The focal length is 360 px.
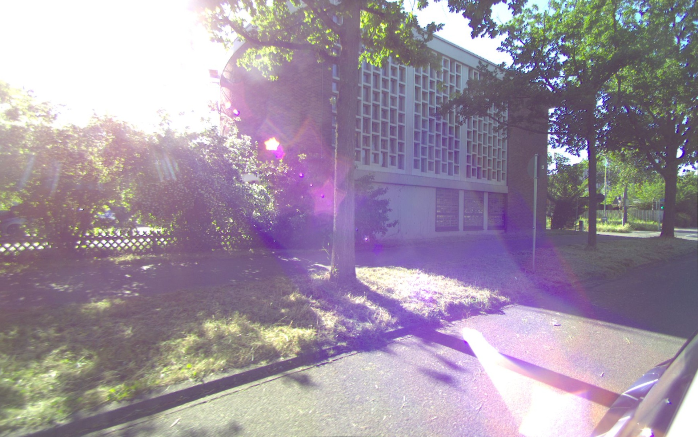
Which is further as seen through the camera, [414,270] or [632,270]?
[632,270]

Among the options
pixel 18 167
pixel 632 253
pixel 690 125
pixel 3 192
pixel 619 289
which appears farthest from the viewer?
pixel 690 125

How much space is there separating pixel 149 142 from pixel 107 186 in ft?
5.16

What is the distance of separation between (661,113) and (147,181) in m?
28.3

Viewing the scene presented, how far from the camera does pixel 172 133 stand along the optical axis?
10920mm

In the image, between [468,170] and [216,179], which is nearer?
[216,179]

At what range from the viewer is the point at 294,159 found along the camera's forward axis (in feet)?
49.2

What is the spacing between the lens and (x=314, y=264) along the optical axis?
937 centimetres

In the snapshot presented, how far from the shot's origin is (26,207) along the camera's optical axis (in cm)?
847

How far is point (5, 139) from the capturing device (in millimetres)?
8342

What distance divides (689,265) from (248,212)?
14138mm

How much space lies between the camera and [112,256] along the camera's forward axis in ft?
32.5

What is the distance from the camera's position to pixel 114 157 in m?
9.70

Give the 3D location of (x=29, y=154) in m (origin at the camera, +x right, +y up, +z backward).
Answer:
(-7.56, 1.38, -8.68)

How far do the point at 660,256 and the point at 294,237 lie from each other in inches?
513

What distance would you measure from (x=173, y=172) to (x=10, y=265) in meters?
4.04

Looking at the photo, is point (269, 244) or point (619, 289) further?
point (269, 244)

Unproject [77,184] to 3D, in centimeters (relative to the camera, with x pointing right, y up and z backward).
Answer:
(-632, 69, -856)

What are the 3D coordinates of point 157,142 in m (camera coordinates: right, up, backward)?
(-5.31, 1.97, -10.27)

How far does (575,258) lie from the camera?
36.7ft

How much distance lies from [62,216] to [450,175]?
1726 cm

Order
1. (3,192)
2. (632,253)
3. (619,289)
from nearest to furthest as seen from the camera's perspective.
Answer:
(619,289) → (3,192) → (632,253)

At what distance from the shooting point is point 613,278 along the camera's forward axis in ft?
29.4
